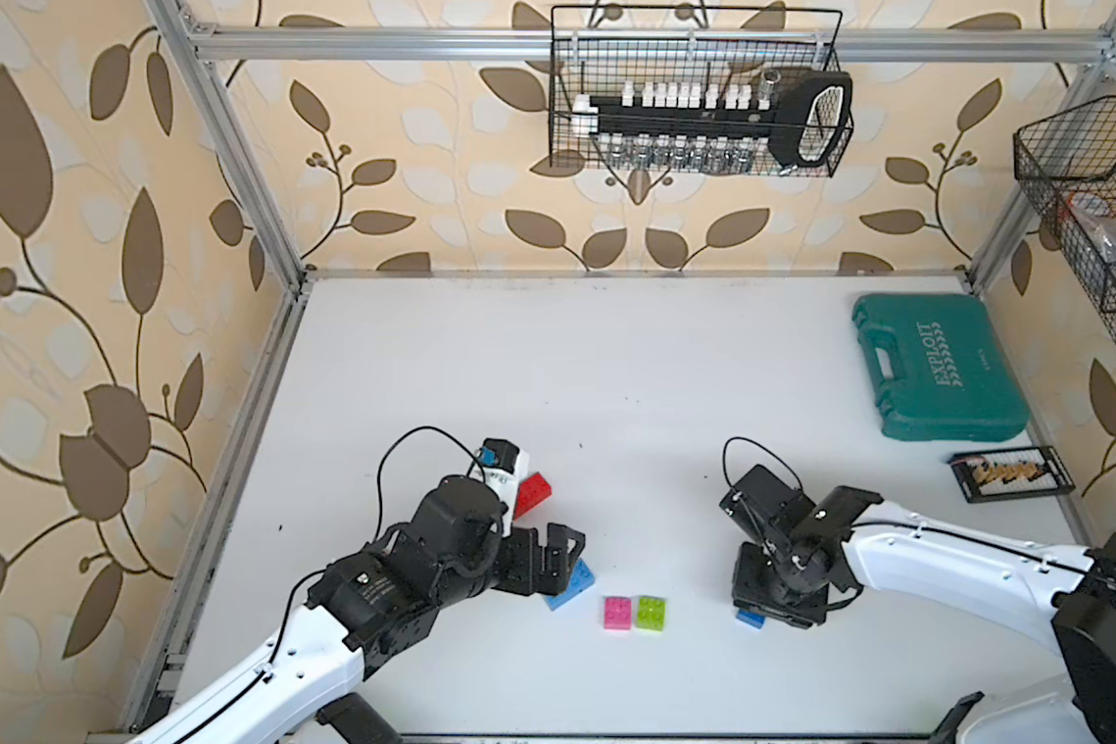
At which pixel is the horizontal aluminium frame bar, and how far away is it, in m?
(192, 46), 0.934 m
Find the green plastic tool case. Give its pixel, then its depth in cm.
(939, 364), 104.4 cm
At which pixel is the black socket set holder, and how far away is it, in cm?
(797, 118), 84.8 cm
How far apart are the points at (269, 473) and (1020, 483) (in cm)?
102.3
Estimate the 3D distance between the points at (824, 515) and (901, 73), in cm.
65.2
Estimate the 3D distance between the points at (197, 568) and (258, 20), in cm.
72.1
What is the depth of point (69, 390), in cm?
75.2
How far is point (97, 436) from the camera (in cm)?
79.6
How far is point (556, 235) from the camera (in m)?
1.204
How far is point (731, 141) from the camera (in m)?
0.869
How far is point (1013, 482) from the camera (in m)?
0.959
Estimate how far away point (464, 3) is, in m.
0.909
